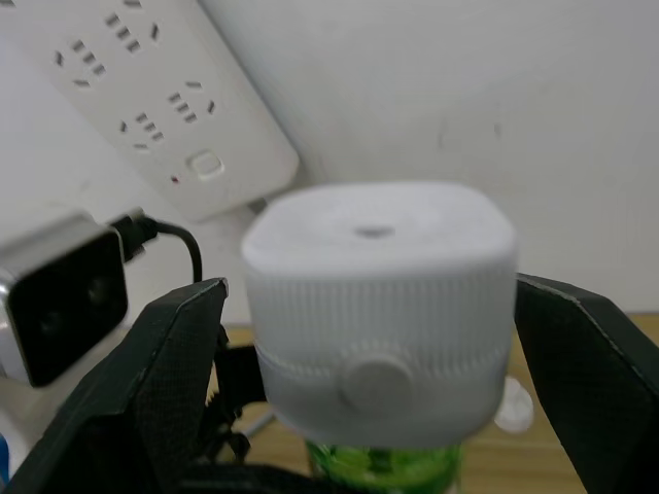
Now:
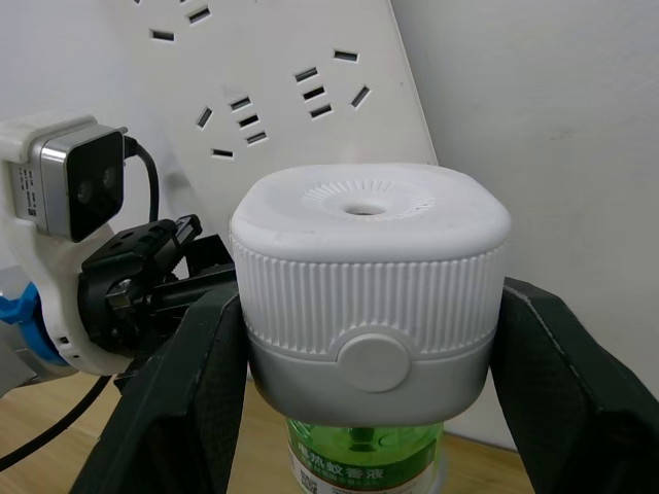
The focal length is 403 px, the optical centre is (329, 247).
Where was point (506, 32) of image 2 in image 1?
out of view
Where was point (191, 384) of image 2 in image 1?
on the gripper
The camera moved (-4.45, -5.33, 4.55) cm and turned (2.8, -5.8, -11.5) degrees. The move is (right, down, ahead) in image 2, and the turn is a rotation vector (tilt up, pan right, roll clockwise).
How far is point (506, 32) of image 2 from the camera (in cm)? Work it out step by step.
Same point in image 1: out of view, so can't triangulate
Depth ≈ 18.8 cm
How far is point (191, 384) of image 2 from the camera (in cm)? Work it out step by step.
Same point in image 1: it moves with the camera, so can't triangulate
Depth ≈ 6.1 cm
